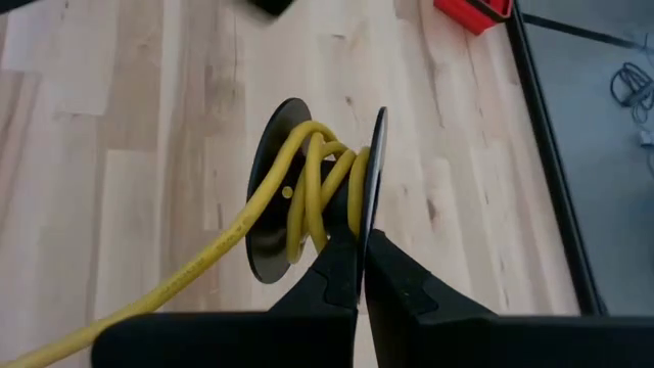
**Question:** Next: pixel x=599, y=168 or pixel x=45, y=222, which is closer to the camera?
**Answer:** Pixel x=45, y=222.

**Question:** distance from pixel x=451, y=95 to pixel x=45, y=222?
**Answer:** 49.8 cm.

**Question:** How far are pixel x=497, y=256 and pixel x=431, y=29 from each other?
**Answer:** 34.9 cm.

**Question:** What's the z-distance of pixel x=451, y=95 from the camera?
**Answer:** 48.5 cm.

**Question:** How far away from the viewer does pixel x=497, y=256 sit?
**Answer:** 43.7 cm.

